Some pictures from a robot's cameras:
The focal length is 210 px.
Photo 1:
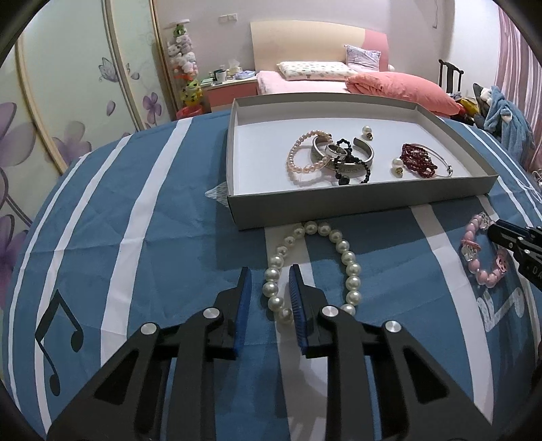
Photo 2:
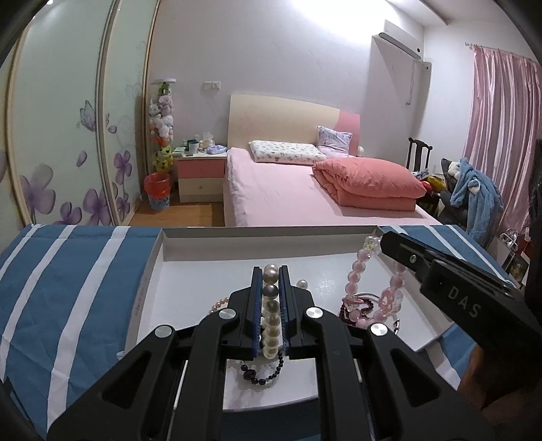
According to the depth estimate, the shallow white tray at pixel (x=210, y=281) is 8.9 inches from the camera.
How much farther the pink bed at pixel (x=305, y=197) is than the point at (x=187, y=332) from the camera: 46.1 inches.
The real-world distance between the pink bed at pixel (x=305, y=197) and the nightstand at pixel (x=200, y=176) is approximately 41.3 inches.
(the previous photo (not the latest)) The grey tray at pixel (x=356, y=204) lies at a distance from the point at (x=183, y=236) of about 5.3 inches.
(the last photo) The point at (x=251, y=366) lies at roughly 5.7 inches from the camera.
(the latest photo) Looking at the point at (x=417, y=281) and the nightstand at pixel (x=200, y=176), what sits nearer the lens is the point at (x=417, y=281).
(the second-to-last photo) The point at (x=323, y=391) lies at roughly 3.2 inches from the camera.
